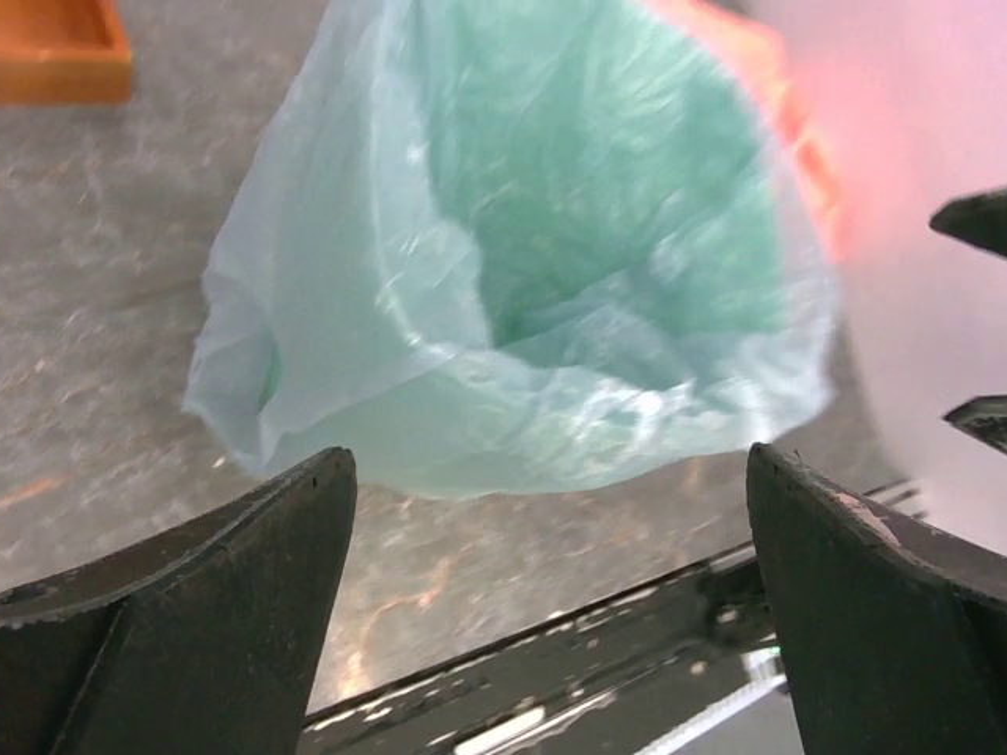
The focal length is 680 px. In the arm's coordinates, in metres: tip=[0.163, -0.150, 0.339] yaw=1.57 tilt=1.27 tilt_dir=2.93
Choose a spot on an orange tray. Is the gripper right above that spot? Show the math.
Orange tray: pixel (2, 51)
Where the gripper would land: (245, 556)
Offset right in the picture ~ -0.164 m
Offset up in the picture ~ 0.251 m
Picture right, in the arm's axes = (cos(yaw), sin(yaw)) = (cos(1.57), sin(1.57)) = (0.001, 1.000)
Picture up, in the arm's axes = (-sin(yaw), cos(yaw)) = (-1.000, 0.001)
Move = offset right * picture right + offset up * picture up = -0.164 * (0.001, 1.000) + 0.251 * (-1.000, 0.001) = (-0.251, -0.164) m
Target = tip + move = (0.163, -0.150) + (-0.251, -0.164) = (-0.088, -0.314) m
Length of the move = sqrt((-0.251)**2 + (-0.164)**2) = 0.300 m
Lined up (within 0.02 m)? 0.300 >= 0.02, so no
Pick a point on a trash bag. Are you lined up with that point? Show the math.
Trash bag: pixel (520, 290)
Where the gripper would land: (245, 556)
Offset right in the picture ~ 0.095 m
Offset up in the picture ~ 0.137 m
Picture right, in the arm's axes = (cos(yaw), sin(yaw)) = (cos(1.57), sin(1.57)) = (0.001, 1.000)
Picture up, in the arm's axes = (-sin(yaw), cos(yaw)) = (-1.000, 0.001)
Move = offset right * picture right + offset up * picture up = 0.095 * (0.001, 1.000) + 0.137 * (-1.000, 0.001) = (-0.137, 0.095) m
Target = tip + move = (0.163, -0.150) + (-0.137, 0.095) = (0.026, -0.055) m
Length of the move = sqrt((-0.137)**2 + 0.095**2) = 0.167 m
Lined up (within 0.02 m)? 0.167 >= 0.02, so no
